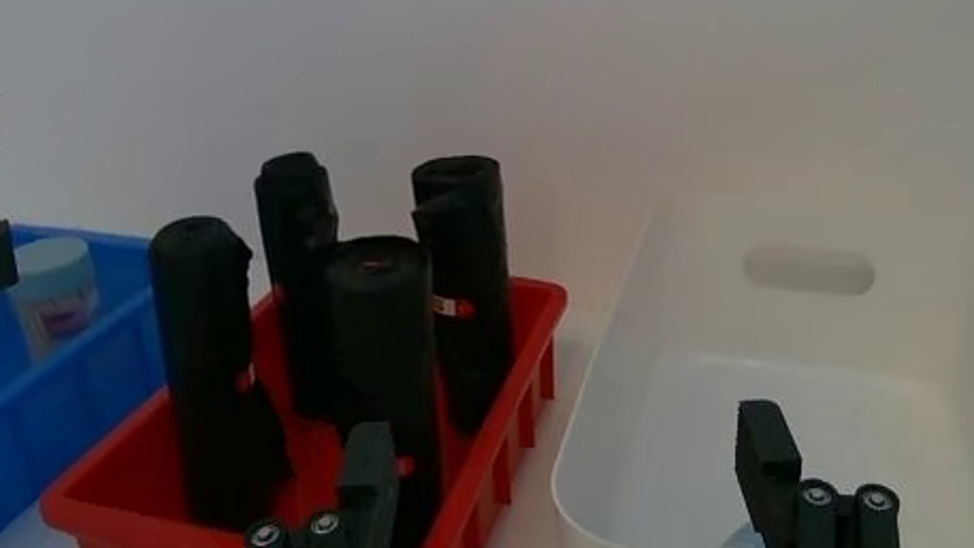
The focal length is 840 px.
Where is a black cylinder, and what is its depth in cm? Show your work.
Location: (235, 461)
Edge pixels: (167, 381), (251, 368)
Apparent size = sqrt((251 - 167)^2 + (381 - 368)^2) = 85 px
Physical size: about 3.7 cm
Distance from the camera = focal length * physical size / apparent size = 840 * 3.7 / 85 = 36.6 cm
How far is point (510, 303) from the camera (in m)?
0.48
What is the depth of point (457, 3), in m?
0.56
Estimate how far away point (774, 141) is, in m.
0.54
